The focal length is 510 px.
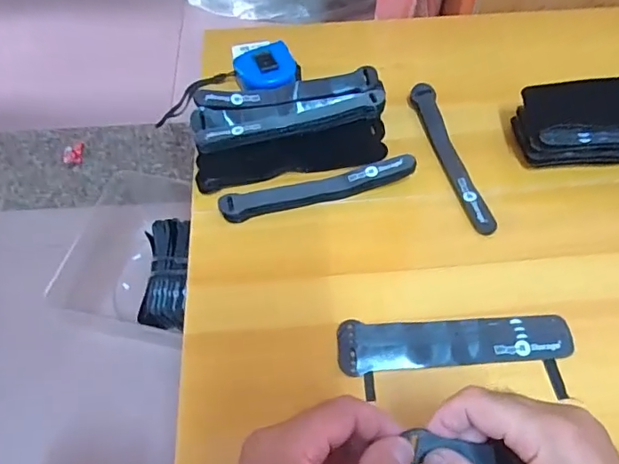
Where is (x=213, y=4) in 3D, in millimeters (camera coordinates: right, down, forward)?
(-281, -664, 1499)

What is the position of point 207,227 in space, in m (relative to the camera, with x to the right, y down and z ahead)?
(-0.099, -0.005, 0.500)

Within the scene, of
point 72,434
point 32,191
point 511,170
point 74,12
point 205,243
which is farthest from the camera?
point 74,12

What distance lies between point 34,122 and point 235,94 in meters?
2.02

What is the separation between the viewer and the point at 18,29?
2.03 metres

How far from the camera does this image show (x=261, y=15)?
1.46 meters

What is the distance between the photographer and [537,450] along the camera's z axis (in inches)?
9.56

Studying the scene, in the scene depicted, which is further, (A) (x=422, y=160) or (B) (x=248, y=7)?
(B) (x=248, y=7)

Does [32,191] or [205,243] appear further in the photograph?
[32,191]

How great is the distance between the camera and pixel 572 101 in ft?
1.70

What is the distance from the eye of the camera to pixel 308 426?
266 millimetres

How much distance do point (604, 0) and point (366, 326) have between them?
2.134ft

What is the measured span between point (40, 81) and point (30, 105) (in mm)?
115

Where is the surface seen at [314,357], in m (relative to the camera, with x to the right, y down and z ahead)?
(0.005, 0.108, 0.437)

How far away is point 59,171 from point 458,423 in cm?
117.0

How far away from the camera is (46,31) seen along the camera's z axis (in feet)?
6.85

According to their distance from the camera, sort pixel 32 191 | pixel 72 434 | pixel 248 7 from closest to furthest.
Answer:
pixel 72 434
pixel 32 191
pixel 248 7

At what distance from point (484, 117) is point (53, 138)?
1.07 meters

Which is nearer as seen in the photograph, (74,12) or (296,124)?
(296,124)

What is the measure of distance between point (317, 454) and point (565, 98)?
44.8 centimetres

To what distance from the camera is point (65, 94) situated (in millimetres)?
2229

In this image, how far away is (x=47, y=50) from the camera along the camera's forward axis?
83.59 inches

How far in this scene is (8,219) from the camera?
3.845 feet
